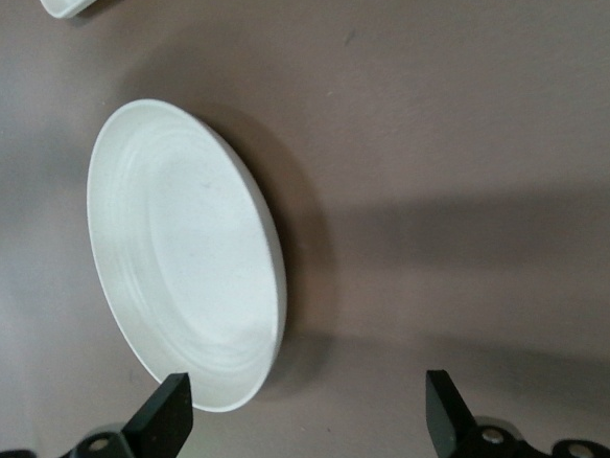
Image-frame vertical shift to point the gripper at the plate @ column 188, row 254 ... up
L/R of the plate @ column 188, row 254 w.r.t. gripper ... left
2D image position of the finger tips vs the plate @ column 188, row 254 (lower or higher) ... lower
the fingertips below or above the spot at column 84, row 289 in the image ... below
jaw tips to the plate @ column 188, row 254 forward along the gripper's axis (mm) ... 122
